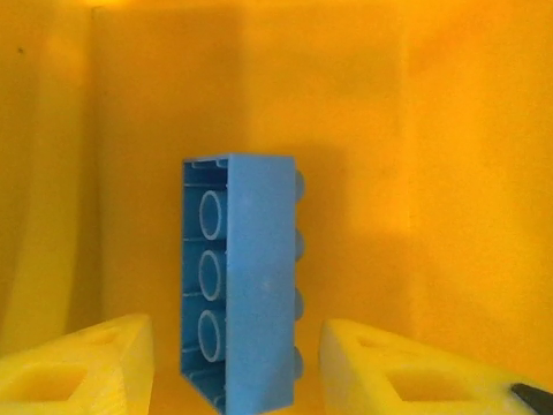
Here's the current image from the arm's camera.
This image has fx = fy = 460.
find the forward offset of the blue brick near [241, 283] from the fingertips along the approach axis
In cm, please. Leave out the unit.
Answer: 1.7
